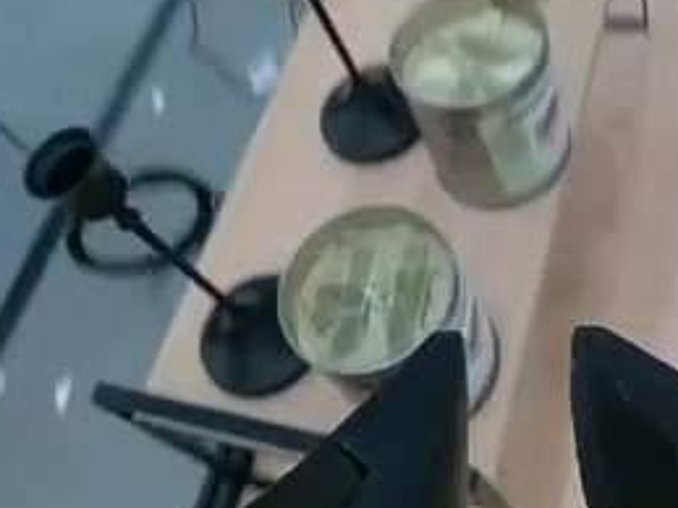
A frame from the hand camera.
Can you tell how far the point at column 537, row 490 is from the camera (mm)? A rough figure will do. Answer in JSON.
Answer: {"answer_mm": 512}
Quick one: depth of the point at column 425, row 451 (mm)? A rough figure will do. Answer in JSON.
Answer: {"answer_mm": 72}
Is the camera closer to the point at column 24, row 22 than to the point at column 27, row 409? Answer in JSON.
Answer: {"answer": false}
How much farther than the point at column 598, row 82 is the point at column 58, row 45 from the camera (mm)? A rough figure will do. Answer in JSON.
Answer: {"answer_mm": 1564}
